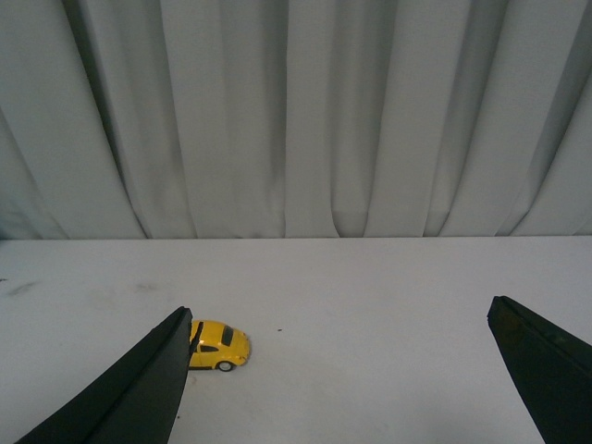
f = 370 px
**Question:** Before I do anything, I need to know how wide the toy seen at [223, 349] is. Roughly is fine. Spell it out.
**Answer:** two inches

